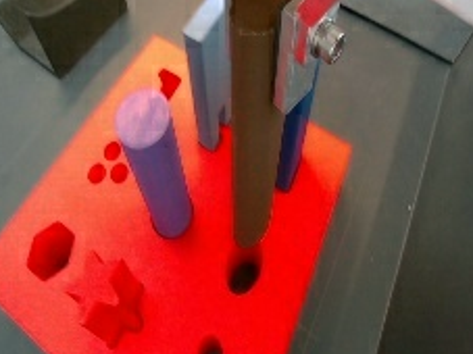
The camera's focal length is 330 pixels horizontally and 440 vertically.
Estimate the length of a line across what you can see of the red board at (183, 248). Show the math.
True size: about 22.8 cm
Edge pixels: (48, 172), (298, 313)
Size in pixels = sqrt((298 - 48)^2 + (313 - 172)^2) = 287 px
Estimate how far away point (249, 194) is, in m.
0.190
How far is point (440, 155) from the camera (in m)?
0.332
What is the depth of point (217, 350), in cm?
25.0
